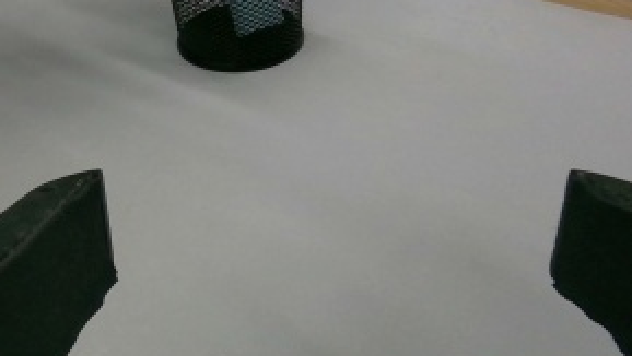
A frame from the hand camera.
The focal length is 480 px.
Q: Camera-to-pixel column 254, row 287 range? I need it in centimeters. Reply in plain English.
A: The range from the camera to pixel column 254, row 287 is 17.6 cm.
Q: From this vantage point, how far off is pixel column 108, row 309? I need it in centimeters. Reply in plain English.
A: Looking through the camera, pixel column 108, row 309 is about 16.8 cm away.
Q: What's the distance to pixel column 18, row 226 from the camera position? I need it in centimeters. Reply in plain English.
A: The photo places pixel column 18, row 226 at a depth of 6.5 cm.
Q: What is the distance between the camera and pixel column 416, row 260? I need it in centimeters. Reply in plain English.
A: Pixel column 416, row 260 lies at roughly 18.7 cm from the camera.
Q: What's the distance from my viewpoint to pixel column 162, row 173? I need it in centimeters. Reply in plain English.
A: The distance from the camera to pixel column 162, row 173 is 21.7 cm.
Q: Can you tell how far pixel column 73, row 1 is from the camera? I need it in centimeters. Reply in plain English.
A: In this image, the depth of pixel column 73, row 1 is roughly 35.6 cm.
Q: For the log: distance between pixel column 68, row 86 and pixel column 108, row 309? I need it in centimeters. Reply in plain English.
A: From pixel column 68, row 86 to pixel column 108, row 309 it is 15.9 cm.
